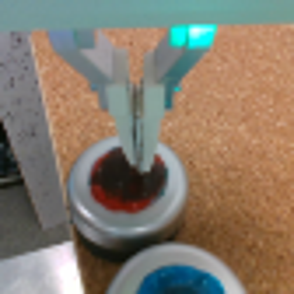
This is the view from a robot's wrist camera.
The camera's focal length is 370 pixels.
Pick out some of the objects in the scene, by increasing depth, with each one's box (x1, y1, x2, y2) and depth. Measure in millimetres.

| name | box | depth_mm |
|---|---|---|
| white round container | [108, 245, 245, 294] | 172 |
| silver round container | [66, 136, 189, 252] | 188 |

